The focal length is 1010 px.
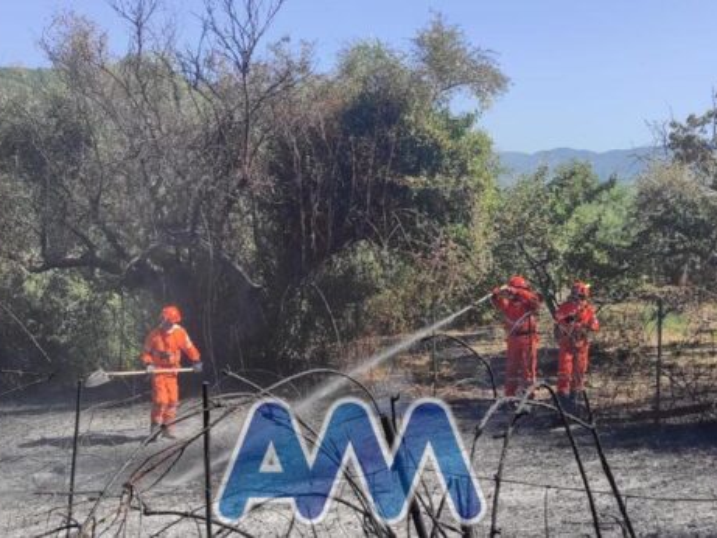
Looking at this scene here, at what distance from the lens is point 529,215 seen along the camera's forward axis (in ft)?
54.0

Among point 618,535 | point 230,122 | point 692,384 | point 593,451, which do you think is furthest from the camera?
point 230,122

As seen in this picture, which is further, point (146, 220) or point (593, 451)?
point (146, 220)

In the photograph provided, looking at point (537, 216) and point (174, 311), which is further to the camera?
point (537, 216)

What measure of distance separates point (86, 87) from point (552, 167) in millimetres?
8830

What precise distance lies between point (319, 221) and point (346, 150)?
3.67 ft

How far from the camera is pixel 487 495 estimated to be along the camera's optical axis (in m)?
7.75

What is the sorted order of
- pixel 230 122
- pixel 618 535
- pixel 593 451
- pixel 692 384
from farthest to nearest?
pixel 230 122
pixel 692 384
pixel 593 451
pixel 618 535

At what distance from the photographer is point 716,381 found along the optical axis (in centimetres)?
1214

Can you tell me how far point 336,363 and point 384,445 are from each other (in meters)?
11.5

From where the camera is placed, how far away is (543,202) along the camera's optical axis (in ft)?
56.5

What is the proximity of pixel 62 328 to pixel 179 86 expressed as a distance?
14.2ft

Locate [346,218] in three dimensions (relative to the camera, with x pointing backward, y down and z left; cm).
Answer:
(-1479, -74, 18)

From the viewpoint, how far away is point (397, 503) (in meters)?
3.27

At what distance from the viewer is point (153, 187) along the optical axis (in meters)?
15.1

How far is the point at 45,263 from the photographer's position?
1569cm

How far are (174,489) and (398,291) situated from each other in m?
6.24

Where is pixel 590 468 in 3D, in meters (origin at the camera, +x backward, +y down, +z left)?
(-9.28, 1.83, -2.12)

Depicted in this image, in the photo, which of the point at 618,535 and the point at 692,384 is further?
the point at 692,384

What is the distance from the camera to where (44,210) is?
15506 mm

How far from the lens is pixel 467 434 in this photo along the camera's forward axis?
10440 millimetres

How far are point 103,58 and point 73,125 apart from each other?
1106mm

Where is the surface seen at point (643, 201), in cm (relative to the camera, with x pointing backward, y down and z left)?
(-1437, -96, -403)
